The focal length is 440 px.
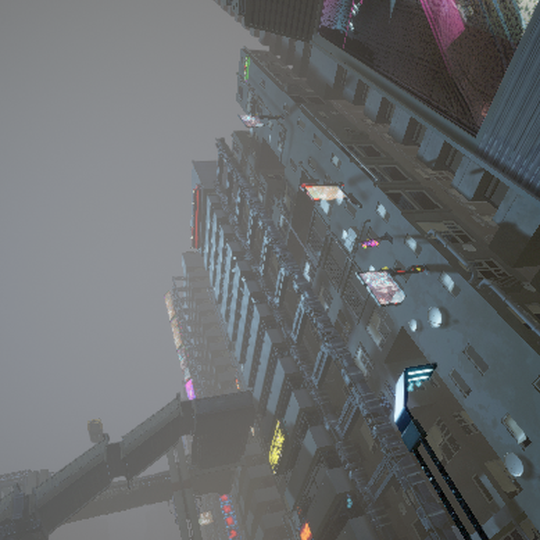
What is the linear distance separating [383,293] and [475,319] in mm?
6440

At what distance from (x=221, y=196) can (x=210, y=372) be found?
1250 inches

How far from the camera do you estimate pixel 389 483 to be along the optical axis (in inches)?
830

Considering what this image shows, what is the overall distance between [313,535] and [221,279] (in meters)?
26.9

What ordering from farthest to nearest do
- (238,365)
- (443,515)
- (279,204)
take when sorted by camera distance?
(238,365) > (279,204) > (443,515)

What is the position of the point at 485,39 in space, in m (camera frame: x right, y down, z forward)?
(15.93, -16.73, 35.97)

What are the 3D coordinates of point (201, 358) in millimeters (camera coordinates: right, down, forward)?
(-11635, 15461, 73920)

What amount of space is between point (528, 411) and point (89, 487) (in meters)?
32.9

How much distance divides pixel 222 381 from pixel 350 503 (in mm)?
38760

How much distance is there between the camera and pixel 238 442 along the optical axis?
43735mm

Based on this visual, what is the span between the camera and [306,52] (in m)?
35.5

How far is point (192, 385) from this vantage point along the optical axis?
70.4 meters

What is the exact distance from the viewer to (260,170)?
42.2 meters

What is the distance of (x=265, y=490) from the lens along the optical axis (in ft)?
160

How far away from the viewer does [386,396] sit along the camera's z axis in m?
24.1

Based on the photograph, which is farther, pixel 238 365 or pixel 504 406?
pixel 238 365

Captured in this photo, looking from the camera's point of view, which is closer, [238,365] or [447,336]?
[447,336]

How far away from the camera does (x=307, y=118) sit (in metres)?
31.8

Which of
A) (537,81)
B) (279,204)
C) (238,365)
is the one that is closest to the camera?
(537,81)

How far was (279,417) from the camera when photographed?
108 ft

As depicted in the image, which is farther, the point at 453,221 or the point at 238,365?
the point at 238,365

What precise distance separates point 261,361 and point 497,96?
83.4 feet

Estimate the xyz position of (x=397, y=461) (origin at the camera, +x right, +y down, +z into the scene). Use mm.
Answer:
(5926, 8973, 19756)
